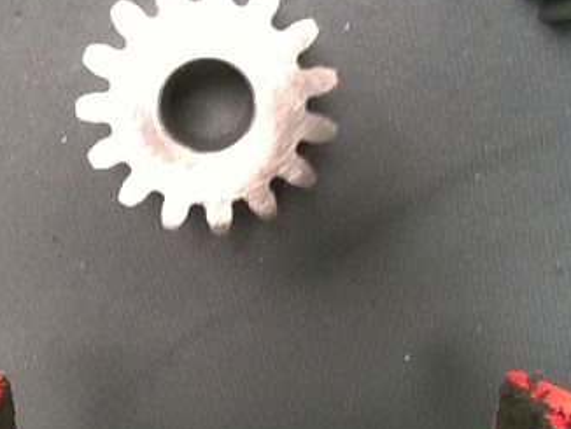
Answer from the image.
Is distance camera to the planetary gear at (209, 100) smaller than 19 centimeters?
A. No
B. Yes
B
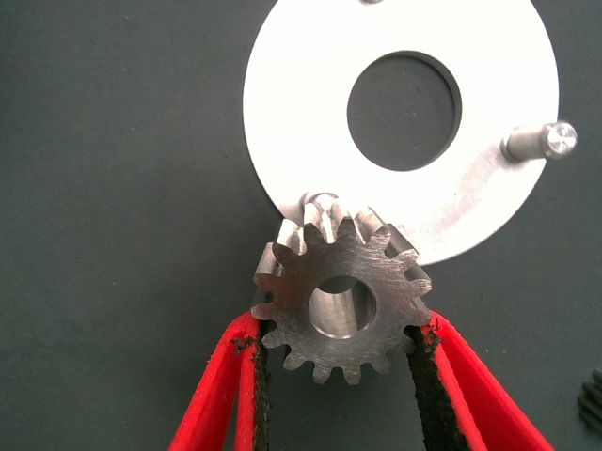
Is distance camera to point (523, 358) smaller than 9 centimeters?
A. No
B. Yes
A
